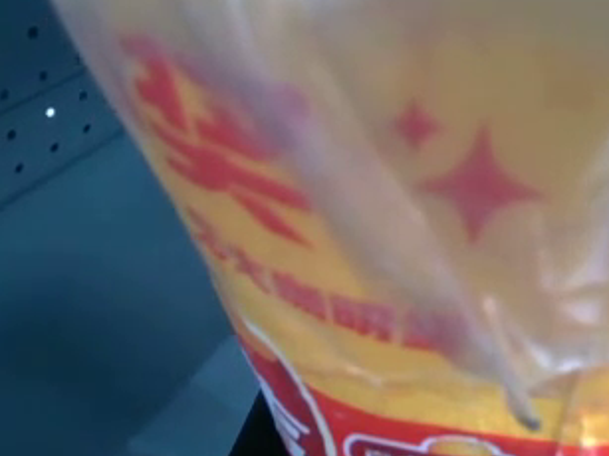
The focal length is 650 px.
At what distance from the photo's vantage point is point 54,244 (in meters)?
0.371

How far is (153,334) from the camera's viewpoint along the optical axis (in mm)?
342

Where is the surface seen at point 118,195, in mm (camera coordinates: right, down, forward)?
(-108, -18, 405)

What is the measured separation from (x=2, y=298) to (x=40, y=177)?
88mm

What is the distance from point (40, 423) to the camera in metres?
0.300

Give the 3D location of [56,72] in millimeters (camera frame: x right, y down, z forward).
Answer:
(-131, -83, 378)

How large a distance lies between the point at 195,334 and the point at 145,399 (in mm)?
44

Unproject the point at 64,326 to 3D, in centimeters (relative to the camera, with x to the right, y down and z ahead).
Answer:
(-11.7, 5.0, 33.7)

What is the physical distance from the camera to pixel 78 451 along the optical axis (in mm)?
293

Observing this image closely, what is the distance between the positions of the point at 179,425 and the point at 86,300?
86mm

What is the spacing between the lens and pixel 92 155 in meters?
0.423

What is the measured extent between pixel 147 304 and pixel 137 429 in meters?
0.073

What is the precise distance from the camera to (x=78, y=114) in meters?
0.407

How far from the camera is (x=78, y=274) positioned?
0.360 meters

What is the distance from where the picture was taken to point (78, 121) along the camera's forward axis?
1.342ft

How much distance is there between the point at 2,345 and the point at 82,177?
0.395 feet

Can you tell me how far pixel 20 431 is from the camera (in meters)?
0.296
